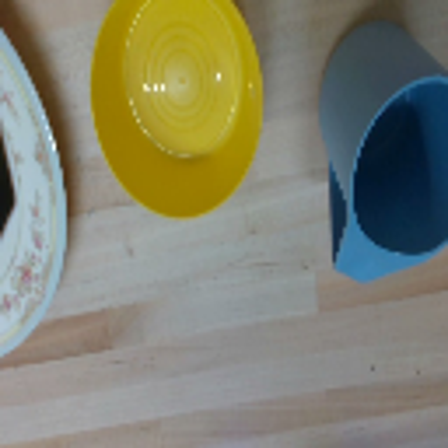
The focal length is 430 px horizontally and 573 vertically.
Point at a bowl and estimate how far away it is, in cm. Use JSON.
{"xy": [176, 85], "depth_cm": 34.0}
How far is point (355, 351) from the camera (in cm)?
42.2
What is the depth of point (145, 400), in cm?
44.1
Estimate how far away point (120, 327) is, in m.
0.410
